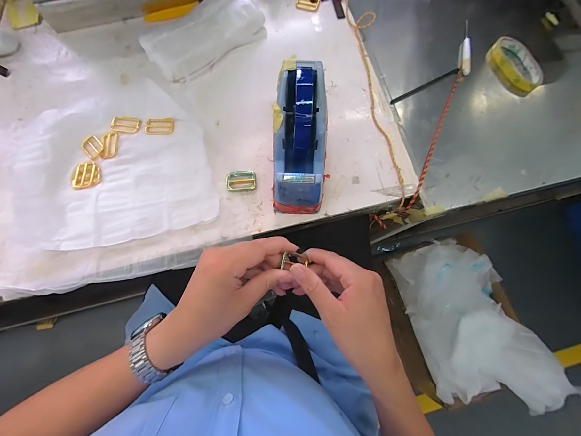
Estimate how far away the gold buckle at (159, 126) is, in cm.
42.3
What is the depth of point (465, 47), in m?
0.459
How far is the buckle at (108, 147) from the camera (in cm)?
41.1
